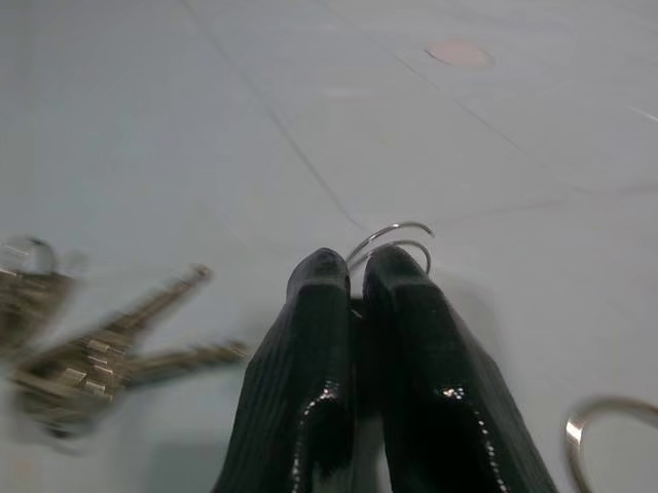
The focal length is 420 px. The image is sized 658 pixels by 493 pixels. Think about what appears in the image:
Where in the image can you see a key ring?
(396,239)

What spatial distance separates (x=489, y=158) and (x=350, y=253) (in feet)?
0.305

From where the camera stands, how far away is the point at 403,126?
202 mm

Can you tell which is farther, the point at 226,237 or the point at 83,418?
the point at 226,237

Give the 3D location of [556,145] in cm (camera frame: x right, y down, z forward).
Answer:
(11.1, -4.8, 20.1)

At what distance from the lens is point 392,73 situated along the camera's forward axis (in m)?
0.249

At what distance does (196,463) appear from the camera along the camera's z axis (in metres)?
0.088

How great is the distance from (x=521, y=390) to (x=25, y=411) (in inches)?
4.54

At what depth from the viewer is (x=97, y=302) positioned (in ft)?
0.375

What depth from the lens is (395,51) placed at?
0.274 meters

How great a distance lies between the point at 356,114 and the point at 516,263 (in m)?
0.110

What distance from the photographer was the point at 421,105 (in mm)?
221

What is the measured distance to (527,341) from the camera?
117 mm

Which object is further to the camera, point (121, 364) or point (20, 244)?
point (20, 244)

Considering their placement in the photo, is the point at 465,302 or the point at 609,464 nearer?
the point at 609,464

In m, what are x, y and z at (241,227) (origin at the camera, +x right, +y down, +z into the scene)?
(-0.030, -0.005, 0.141)

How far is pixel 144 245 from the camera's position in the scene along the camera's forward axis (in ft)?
0.433
